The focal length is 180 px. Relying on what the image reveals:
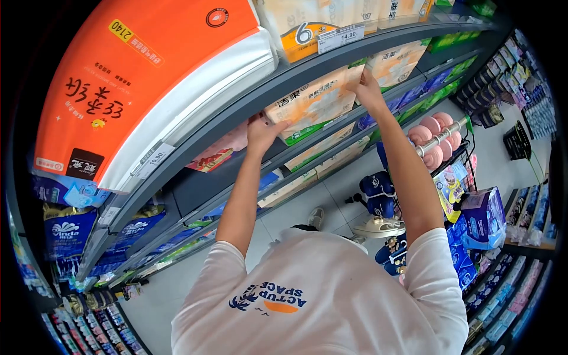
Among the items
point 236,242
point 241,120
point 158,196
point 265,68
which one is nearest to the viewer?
point 265,68

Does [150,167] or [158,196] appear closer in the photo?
[150,167]

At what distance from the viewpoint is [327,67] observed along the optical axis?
247 mm

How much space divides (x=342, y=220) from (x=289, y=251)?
111.9cm

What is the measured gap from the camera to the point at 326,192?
4.706 ft

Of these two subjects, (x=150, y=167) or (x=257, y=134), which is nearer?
(x=150, y=167)

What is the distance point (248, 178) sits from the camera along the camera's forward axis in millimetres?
376

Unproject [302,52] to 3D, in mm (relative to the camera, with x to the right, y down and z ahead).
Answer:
(26, -197, 223)

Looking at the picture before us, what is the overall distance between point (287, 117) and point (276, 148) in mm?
292

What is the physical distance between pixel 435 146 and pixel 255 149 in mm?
621

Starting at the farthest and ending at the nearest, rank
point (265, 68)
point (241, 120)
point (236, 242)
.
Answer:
point (236, 242) > point (241, 120) > point (265, 68)

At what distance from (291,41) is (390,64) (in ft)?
1.173

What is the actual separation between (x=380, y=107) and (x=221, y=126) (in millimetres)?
309

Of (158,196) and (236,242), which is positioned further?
(158,196)

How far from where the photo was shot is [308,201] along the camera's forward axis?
1.497m

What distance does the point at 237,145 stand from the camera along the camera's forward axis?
1.898ft

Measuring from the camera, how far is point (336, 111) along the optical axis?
1.688ft

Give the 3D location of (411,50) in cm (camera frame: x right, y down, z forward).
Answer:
(36.7, -38.3, 32.4)

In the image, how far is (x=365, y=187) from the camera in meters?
0.704

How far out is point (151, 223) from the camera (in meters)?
0.626

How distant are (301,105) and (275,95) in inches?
5.69

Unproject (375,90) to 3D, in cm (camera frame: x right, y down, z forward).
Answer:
(19.5, -19.9, 32.1)

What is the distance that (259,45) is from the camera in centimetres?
18.3
